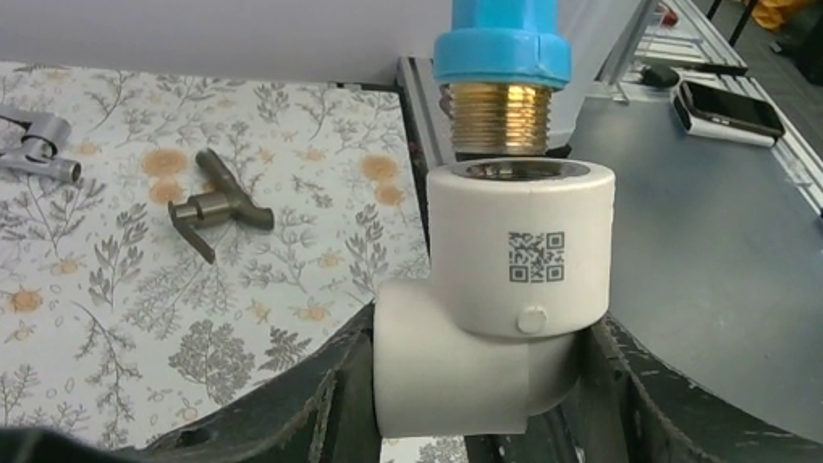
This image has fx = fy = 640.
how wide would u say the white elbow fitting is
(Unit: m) 0.046 m.
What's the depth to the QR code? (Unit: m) 0.115 m.
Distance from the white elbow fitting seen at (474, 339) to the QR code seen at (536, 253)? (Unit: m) 0.021 m.
